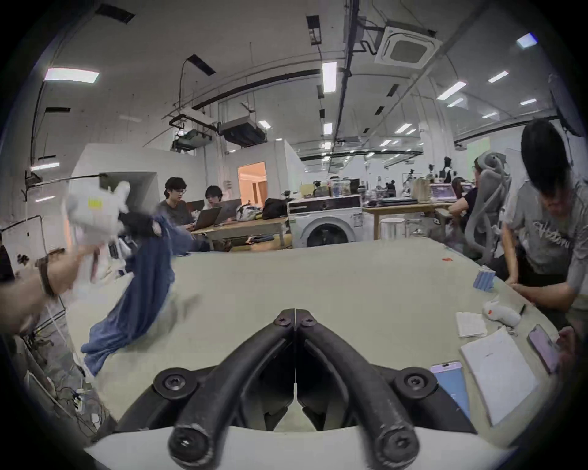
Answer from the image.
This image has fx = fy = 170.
Operator: Estimate depth: the point at (x=322, y=110). I need it in meters. Leave out the unit.
Robot: 6.40
Operator: What's the z-distance of the point at (x=210, y=262) from the camera (meters)? Leave out the unit.
Robot: 1.01
Operator: Estimate the camera's range to the point at (x=292, y=123). I need it in meters. Leave out the unit.
Robot: 6.93
